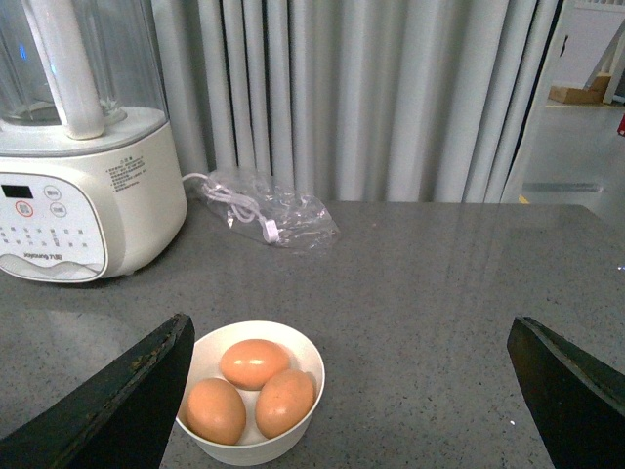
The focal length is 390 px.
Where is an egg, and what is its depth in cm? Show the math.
Position in the image: (216, 407)
Endpoints: (186, 411), (245, 411)
Size in the image = 245 - 186 = 59 px
True size ≈ 4.4 cm
Distance = focal length · true size / size in the image = 390 · 4.4 / 59 = 29.1 cm
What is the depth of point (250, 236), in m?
0.571
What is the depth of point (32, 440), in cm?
6.1
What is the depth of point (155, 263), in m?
0.512
